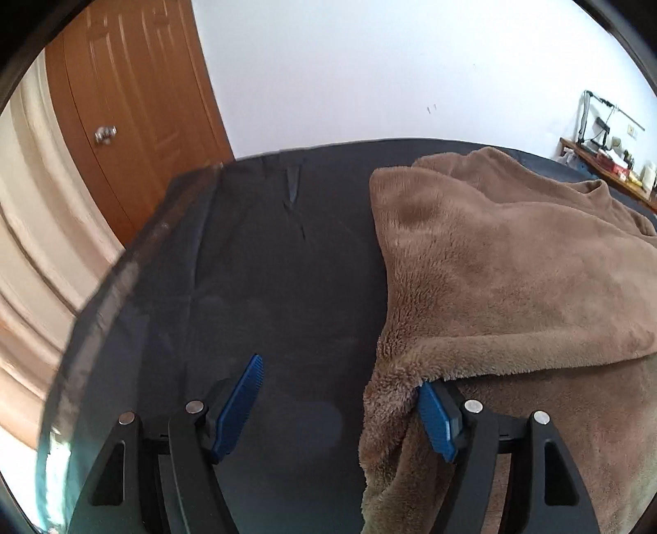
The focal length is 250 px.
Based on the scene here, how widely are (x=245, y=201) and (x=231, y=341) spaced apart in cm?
16.8

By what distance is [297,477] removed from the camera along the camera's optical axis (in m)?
0.096

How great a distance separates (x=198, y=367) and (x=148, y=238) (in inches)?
7.73

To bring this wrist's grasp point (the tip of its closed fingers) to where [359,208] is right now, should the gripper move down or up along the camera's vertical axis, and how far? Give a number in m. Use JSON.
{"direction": "up", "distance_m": 0.102}

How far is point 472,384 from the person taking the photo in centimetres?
9.6

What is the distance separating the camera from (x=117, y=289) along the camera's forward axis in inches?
7.50

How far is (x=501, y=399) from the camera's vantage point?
9.0 cm

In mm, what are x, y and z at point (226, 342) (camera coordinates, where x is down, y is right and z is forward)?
(36, -63, 147)

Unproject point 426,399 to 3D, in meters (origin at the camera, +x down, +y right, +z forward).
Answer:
(0.044, 0.037, 0.085)

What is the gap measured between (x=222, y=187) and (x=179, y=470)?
31.4 cm

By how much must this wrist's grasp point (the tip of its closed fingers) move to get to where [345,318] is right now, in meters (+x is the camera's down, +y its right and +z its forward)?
(-0.014, 0.009, 0.021)

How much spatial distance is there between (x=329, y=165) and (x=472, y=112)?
4.359 feet

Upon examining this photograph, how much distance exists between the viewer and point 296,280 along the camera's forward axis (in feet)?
0.571

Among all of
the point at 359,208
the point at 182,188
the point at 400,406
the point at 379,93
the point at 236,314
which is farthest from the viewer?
the point at 379,93

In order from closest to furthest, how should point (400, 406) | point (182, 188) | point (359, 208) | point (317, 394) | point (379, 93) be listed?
point (400, 406) → point (317, 394) → point (359, 208) → point (182, 188) → point (379, 93)

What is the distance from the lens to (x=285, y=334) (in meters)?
0.147

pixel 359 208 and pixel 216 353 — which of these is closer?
pixel 216 353

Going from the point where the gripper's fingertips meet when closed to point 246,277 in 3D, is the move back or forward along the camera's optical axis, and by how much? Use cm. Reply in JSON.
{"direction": "forward", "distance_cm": 5.1}

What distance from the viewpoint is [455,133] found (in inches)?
44.82

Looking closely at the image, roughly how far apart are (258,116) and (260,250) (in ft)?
4.803

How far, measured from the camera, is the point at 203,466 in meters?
0.047

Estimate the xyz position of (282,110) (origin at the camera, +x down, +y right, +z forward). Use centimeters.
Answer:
(-98.3, -26.7, 121.0)

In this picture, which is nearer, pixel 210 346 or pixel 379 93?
pixel 210 346

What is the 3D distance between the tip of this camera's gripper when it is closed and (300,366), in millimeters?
18

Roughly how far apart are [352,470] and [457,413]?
0.206ft

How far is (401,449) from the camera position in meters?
0.090

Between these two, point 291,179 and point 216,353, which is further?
point 291,179
